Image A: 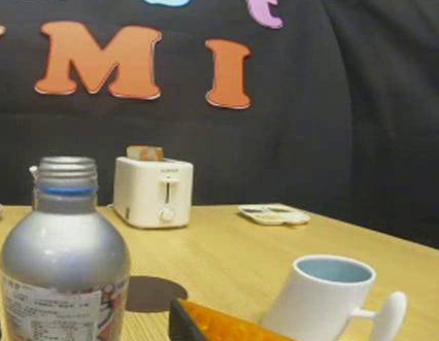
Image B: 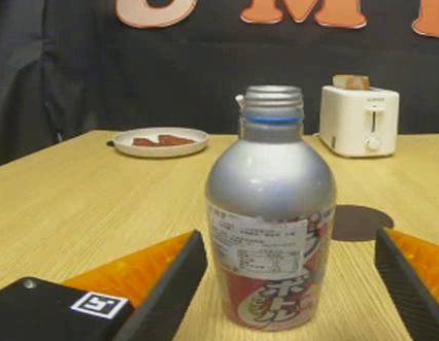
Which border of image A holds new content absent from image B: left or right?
right
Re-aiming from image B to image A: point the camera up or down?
up
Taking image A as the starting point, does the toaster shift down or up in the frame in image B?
up
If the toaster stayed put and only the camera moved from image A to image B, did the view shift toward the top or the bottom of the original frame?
the bottom
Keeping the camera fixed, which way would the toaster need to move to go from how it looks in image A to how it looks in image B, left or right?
right
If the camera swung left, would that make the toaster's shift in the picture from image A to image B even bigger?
yes
